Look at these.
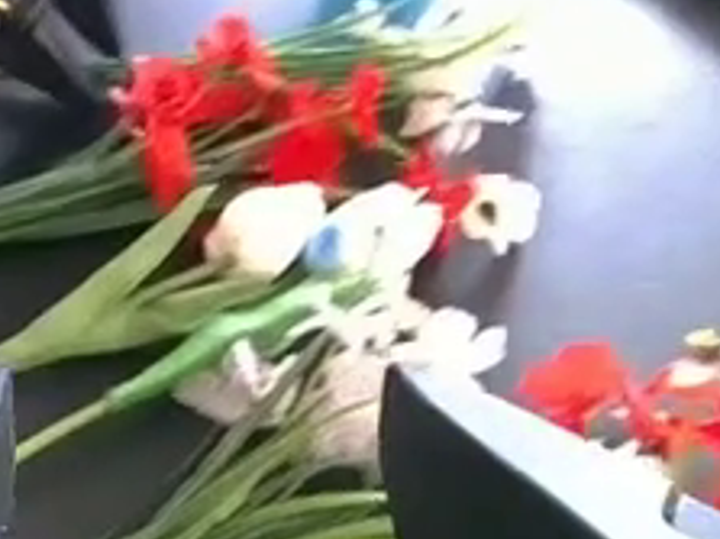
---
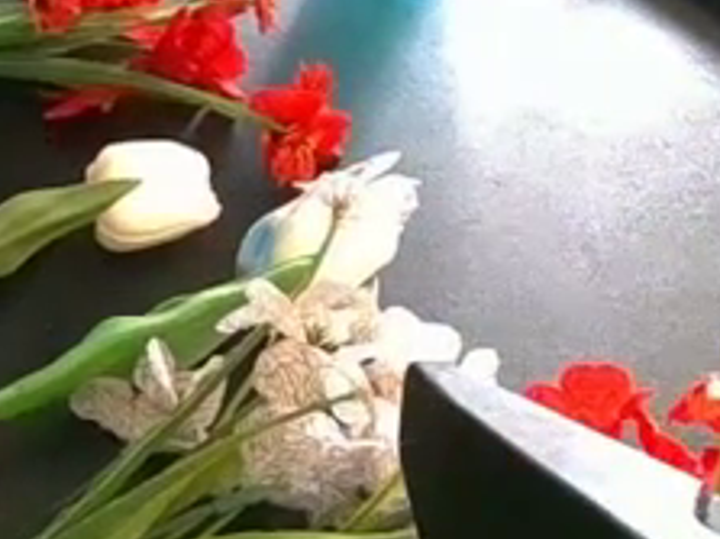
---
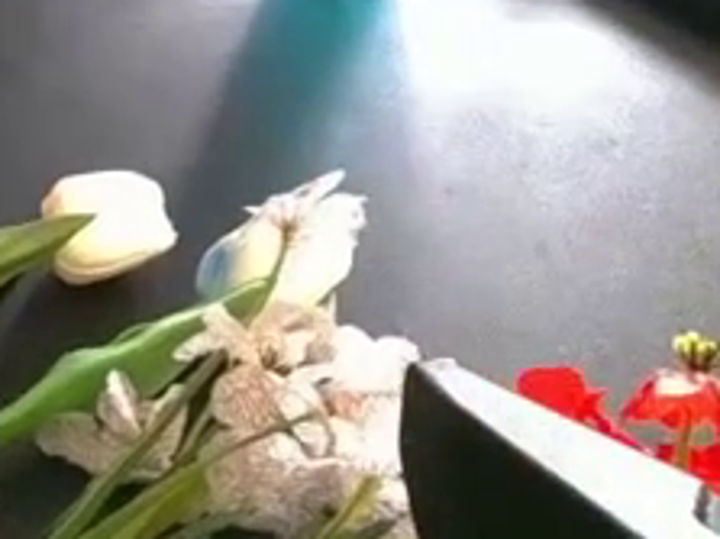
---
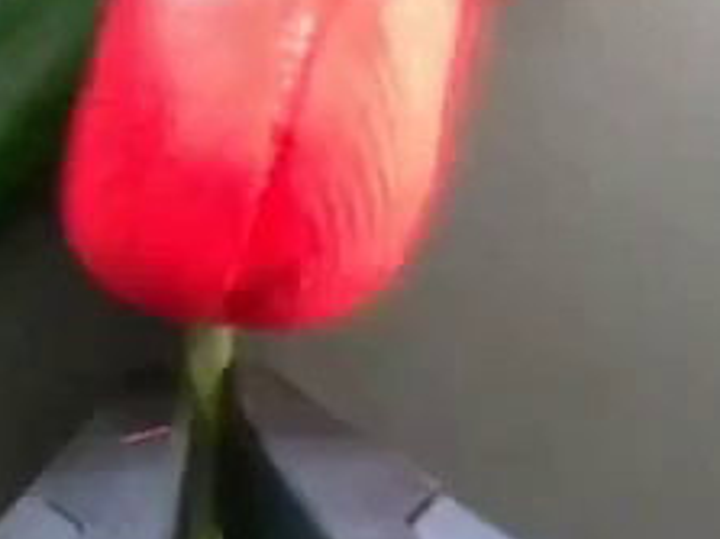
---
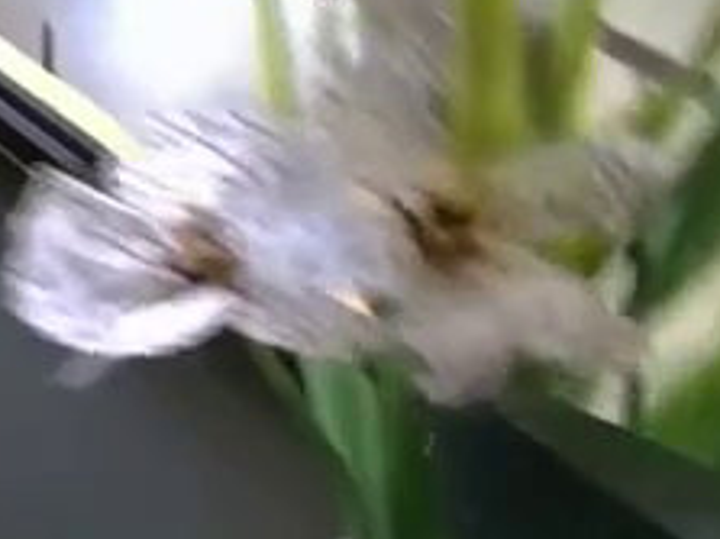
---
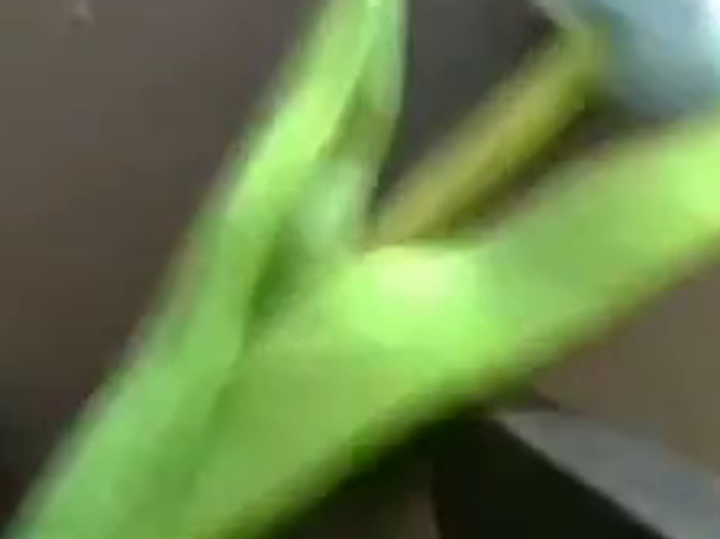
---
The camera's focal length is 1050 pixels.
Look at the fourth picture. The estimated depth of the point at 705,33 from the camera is 14.3 centimetres.
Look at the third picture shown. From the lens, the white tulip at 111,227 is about 31.3 centimetres away.
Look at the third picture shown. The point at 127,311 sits 31.9 centimetres from the camera.
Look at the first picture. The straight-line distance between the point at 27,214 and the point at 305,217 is 10.3 centimetres.
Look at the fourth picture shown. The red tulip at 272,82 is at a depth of 8.4 centimetres.
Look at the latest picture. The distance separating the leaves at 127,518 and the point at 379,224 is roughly 3.7 centimetres.
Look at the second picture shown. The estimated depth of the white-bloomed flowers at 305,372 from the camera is 22.3 centimetres.
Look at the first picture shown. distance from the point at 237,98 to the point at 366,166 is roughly 5.7 centimetres
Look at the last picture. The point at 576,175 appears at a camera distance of 10.3 centimetres.
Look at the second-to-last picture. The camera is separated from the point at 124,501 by 34.4 centimetres.
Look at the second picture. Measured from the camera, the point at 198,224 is 32.6 centimetres away.
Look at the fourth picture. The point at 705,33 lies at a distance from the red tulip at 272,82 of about 7.8 centimetres.
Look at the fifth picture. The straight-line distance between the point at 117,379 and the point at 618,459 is 30.3 centimetres.
